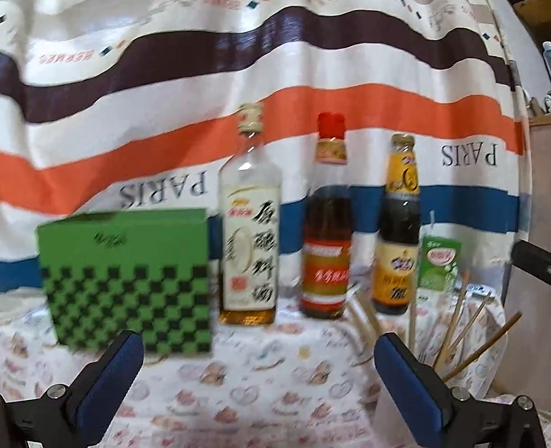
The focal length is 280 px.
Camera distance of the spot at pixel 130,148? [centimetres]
27.9 centimetres from the camera.
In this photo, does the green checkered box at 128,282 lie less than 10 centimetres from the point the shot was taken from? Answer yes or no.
no
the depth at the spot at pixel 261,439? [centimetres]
I'd say 26.4 centimetres.
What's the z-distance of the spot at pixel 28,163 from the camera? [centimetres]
Around 22.2 centimetres.
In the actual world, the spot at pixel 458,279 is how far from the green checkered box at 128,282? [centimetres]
Roughly 54.0 centimetres.
